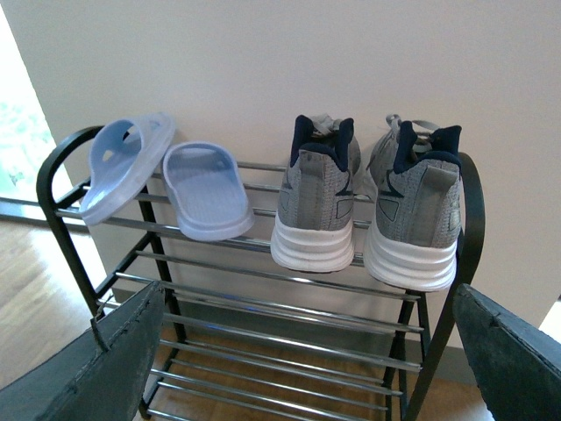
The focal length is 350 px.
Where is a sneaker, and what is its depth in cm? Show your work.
Position in the image: (412, 180)
Endpoints: (374, 202), (458, 203)
Apparent span = √((458 − 374)² + (203 − 202)²) = 84 px
True span ≈ 7.1 cm
Depth = focal length × true span / apparent span = 350 × 7.1 / 84 = 29.6 cm
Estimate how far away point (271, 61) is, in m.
0.488
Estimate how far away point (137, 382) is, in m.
0.083
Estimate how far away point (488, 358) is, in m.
0.084
